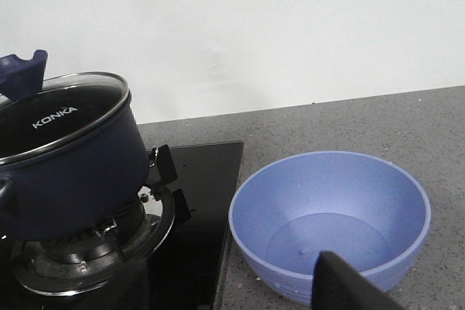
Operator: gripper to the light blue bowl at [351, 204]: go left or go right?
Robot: Right.
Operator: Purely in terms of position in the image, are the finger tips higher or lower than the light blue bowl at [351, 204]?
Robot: Lower.
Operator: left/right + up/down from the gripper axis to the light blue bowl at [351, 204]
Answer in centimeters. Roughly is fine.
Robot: Right by 12 centimeters, then down by 8 centimeters.
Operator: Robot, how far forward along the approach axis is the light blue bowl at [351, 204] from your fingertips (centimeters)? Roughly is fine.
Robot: 24 centimeters.
